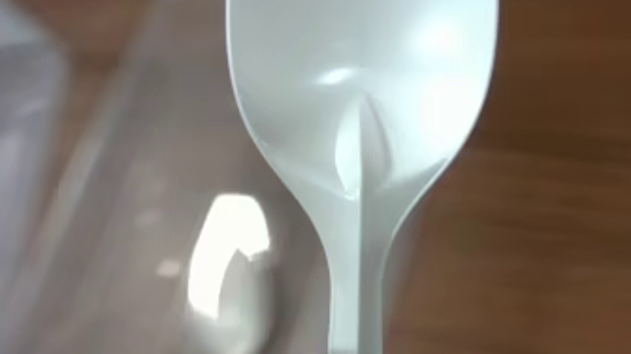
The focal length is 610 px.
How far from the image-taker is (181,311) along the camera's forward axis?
0.34 m

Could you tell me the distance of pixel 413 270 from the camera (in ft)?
0.99

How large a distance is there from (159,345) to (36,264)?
10.7 centimetres

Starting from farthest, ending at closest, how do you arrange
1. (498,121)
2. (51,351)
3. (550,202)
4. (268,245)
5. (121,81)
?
(121,81)
(51,351)
(268,245)
(498,121)
(550,202)

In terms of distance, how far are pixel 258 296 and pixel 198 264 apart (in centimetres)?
4.3

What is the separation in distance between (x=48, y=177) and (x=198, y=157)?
0.11 m

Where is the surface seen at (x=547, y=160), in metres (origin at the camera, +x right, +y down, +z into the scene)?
(0.115, -0.008, 0.296)

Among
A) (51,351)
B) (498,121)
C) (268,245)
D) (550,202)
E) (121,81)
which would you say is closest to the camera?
(550,202)

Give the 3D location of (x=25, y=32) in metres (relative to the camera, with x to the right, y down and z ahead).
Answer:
(-0.203, -0.101, 0.438)

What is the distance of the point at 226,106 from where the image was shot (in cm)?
37.8

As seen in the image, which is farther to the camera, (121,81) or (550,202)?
(121,81)

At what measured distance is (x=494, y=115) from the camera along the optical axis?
1.030ft

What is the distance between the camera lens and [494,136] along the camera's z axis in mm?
310

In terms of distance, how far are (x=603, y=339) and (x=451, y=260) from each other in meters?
0.08

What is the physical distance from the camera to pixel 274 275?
0.33 m

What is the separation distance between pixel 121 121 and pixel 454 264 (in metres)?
0.24

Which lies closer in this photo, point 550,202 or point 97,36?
point 550,202

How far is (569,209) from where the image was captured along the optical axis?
0.28m

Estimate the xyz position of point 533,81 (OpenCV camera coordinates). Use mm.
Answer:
(115, -50, 312)

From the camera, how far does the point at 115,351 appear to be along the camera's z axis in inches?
13.70

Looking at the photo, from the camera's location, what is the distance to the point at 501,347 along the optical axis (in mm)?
276

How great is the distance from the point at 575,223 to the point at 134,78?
0.951ft
